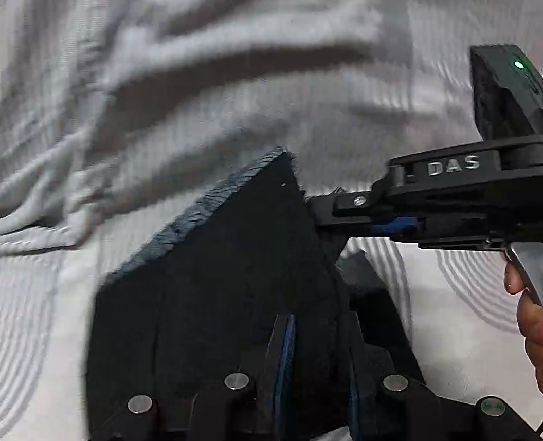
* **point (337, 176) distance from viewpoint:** 44 cm
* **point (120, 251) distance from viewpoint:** 38 cm
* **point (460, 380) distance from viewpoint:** 27 cm
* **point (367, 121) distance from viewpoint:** 38 cm
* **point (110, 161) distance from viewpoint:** 34 cm
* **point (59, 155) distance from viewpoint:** 32 cm
